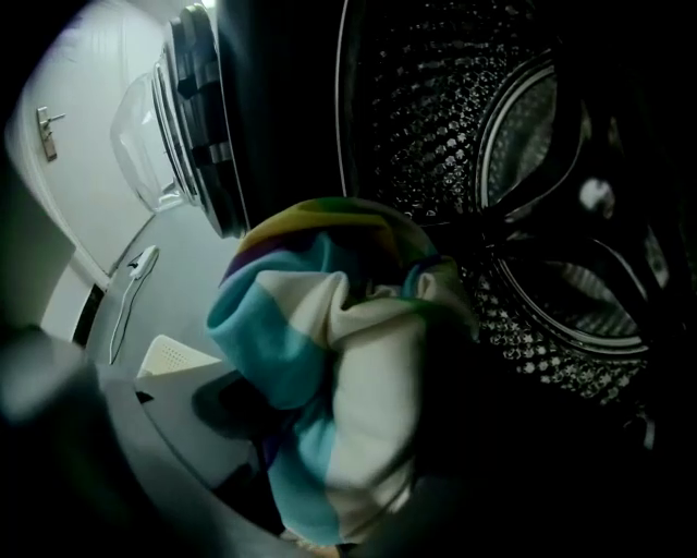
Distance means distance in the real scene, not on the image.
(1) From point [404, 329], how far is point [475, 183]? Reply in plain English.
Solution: The distance is about 37.4 centimeters.
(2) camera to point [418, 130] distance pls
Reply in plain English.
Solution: Point [418, 130] sits about 19.7 centimeters away.
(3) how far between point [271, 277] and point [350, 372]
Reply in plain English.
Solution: Just about 6.2 centimeters.
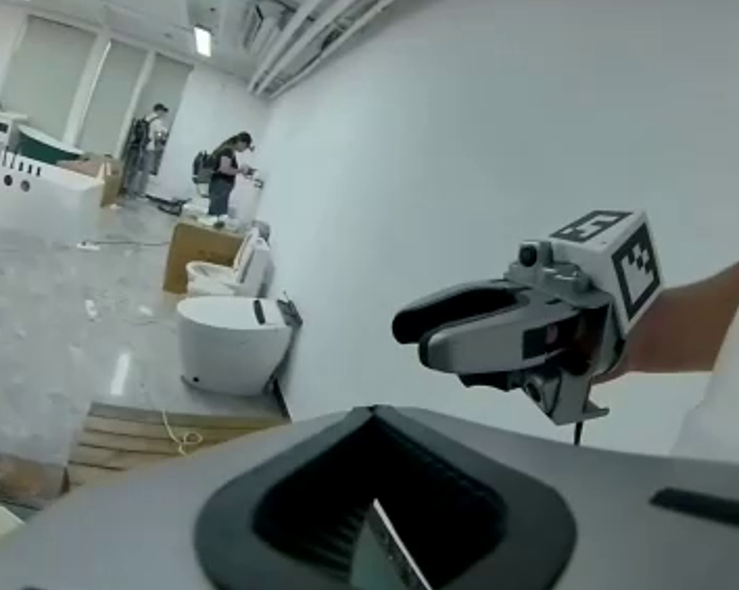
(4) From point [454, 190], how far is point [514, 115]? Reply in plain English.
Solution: The distance is about 30.5 centimeters.
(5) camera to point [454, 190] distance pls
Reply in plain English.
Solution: Point [454, 190] sits about 98.2 centimeters away.
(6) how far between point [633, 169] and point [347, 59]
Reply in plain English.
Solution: Just about 232.3 centimeters.
